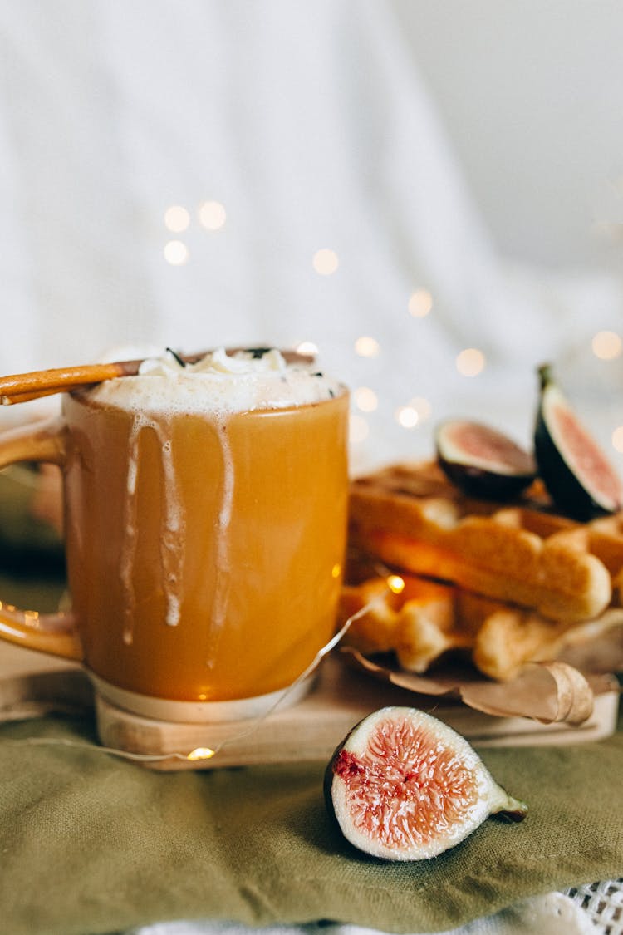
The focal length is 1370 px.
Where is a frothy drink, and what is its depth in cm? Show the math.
Position in the image: (207, 524)
Endpoints: (184, 698), (229, 356)
Apparent size = √((229 - 184)² + (698 - 356)²) = 345 px
True size ≈ 10.2 cm
Depth = focal length × true size / apparent size = 1370 × 10.2 / 345 = 40.5 cm
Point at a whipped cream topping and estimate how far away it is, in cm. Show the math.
Position in the image: (218, 383)
Endpoints: (90, 393), (335, 380)
Apparent size = √((335 - 90)² + (393 - 380)²) = 245 px
True size ≈ 7.2 cm
Depth = focal length × true size / apparent size = 1370 × 7.2 / 245 = 40.3 cm
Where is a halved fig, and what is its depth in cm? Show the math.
Position in the image: (411, 787)
Endpoints: (327, 770), (527, 808)
Apparent size = √((527 - 327)² + (808 - 770)²) = 204 px
True size ≈ 5.7 cm
Depth = focal length × true size / apparent size = 1370 × 5.7 / 204 = 38.3 cm
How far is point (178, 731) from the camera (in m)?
0.422
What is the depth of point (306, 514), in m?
0.413
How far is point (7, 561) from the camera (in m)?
0.562
